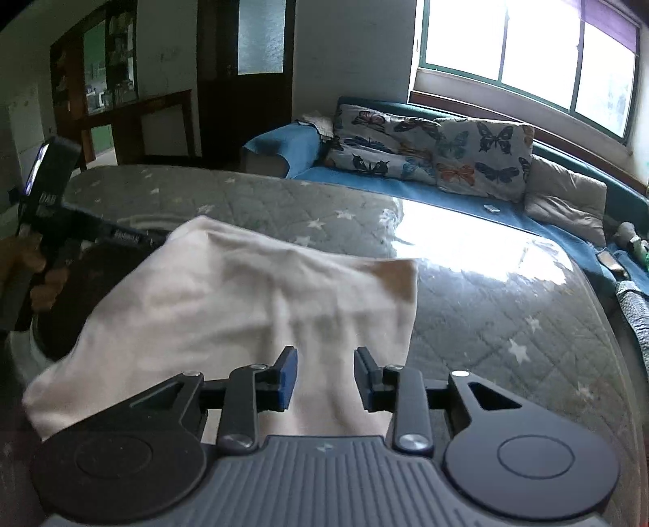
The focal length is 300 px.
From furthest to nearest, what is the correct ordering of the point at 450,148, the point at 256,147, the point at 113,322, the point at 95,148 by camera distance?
1. the point at 95,148
2. the point at 450,148
3. the point at 256,147
4. the point at 113,322

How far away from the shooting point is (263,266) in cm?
29.5

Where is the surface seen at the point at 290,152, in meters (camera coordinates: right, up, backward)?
(-0.155, 0.580, -1.240)

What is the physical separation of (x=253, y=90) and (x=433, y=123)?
148.2 centimetres

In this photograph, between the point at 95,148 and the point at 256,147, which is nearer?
the point at 256,147

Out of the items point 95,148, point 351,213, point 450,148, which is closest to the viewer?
point 351,213

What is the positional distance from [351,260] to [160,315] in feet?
0.650

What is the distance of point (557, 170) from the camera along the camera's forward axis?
1253mm

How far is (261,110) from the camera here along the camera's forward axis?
209.3 centimetres

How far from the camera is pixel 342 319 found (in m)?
0.252

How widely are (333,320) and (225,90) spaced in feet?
8.774

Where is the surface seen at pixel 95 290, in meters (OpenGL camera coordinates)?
(-0.268, -0.009, -0.276)

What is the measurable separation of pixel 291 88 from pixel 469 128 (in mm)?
1202

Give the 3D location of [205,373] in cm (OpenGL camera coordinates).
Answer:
(-8.8, -6.6, -20.1)

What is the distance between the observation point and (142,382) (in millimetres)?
189

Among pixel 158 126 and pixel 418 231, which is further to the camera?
pixel 158 126

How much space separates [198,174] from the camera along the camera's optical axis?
1.754 feet

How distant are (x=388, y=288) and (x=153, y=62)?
3009mm

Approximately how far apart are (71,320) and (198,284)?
0.534 feet

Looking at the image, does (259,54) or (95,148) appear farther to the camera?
(95,148)

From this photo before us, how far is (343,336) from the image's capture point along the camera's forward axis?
0.785 feet

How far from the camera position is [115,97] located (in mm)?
1747

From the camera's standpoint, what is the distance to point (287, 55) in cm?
161.4
